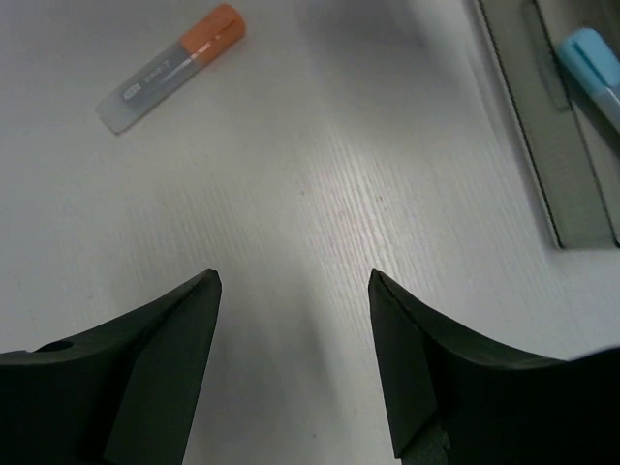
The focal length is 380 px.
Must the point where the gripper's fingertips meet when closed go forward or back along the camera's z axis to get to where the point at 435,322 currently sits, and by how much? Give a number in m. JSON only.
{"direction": "back", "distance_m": 0.055}

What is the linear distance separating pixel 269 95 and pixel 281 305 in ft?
0.481

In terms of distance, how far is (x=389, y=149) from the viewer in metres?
0.265

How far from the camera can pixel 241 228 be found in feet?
0.850

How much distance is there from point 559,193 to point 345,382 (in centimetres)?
18.8

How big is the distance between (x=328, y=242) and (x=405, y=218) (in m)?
0.055

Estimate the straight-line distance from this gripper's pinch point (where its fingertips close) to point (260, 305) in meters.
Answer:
0.113

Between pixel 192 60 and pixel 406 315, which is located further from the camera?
pixel 192 60

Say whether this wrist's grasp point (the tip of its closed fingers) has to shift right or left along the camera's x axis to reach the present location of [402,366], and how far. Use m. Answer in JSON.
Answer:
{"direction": "right", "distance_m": 0.031}

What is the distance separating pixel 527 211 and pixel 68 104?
0.331 metres

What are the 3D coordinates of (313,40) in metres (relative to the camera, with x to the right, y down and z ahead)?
(0.002, -0.142, 0.271)

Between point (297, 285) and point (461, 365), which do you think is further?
point (297, 285)

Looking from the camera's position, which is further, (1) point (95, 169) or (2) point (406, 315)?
(1) point (95, 169)

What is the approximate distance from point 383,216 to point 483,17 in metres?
0.166

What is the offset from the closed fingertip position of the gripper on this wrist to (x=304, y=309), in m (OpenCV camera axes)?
(0.003, 0.031, 0.106)

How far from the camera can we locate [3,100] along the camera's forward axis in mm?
264

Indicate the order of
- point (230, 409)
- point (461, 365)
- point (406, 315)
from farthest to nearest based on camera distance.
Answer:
point (230, 409), point (406, 315), point (461, 365)

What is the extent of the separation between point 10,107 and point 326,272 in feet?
0.822

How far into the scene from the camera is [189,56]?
257mm

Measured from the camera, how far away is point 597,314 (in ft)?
0.848

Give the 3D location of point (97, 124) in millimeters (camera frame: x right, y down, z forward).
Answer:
(-149, -80, 264)

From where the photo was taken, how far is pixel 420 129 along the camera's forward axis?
0.267 meters

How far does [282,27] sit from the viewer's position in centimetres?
27.1

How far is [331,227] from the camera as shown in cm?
26.0

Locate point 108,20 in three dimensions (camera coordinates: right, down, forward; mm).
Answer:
(-145, -157, 270)

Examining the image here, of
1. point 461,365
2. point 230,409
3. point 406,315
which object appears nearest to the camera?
point 461,365

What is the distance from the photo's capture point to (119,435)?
73 millimetres
